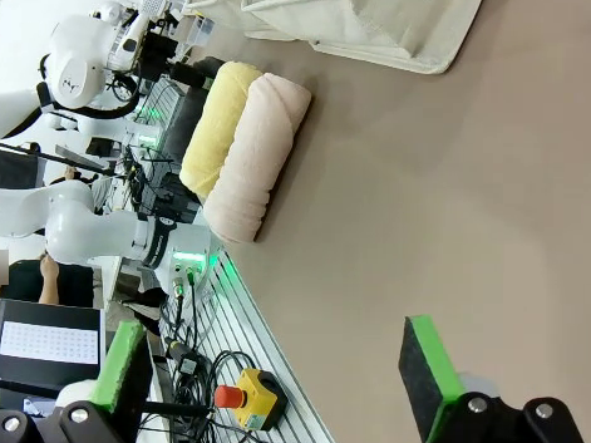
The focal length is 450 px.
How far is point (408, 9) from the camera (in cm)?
33.1
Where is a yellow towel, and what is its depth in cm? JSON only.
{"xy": [213, 134], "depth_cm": 67.6}
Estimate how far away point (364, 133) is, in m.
0.45
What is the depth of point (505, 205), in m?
0.28
